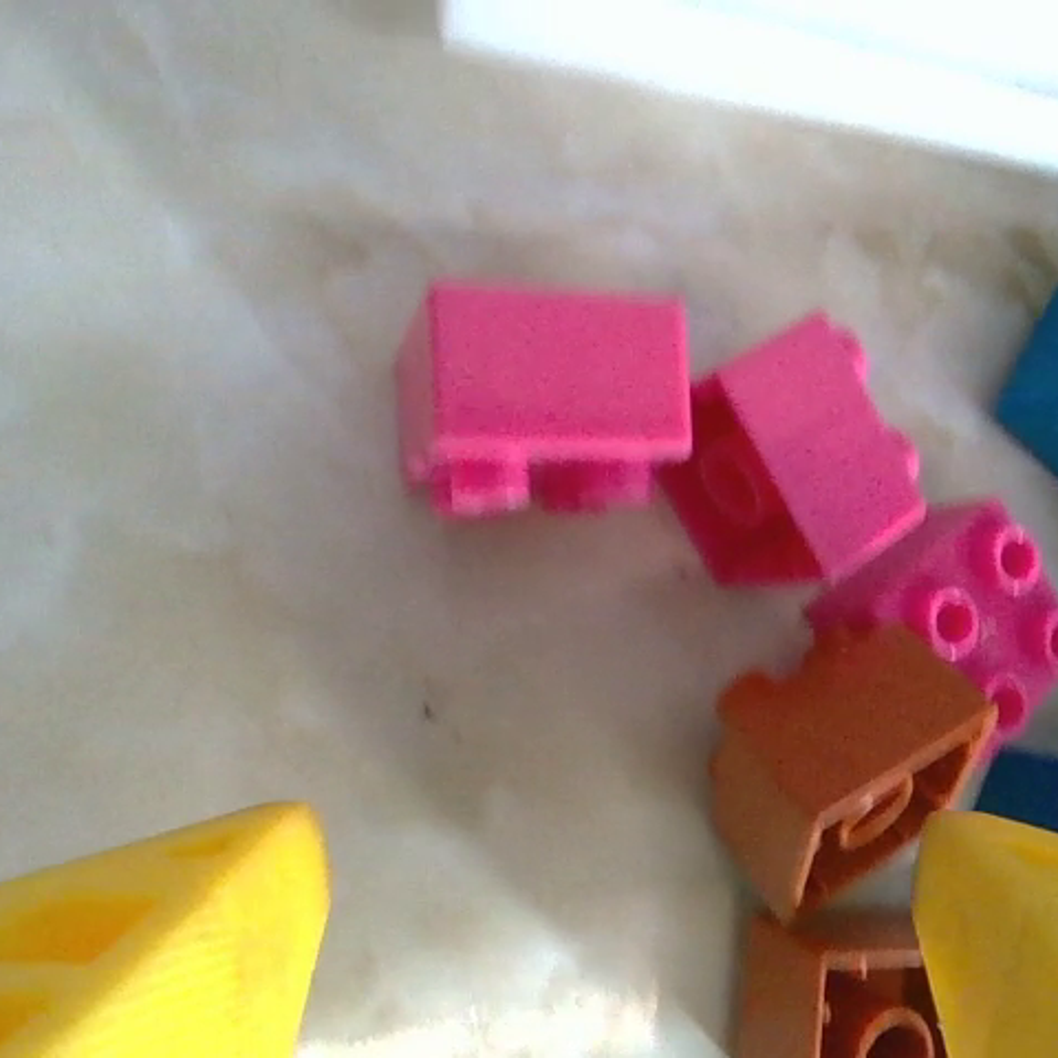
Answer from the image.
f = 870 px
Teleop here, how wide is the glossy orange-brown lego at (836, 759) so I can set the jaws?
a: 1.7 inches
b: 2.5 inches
a
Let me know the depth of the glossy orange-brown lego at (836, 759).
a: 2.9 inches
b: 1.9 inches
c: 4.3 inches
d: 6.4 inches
c
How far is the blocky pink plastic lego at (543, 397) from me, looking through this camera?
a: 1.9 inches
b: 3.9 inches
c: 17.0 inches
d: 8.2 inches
b
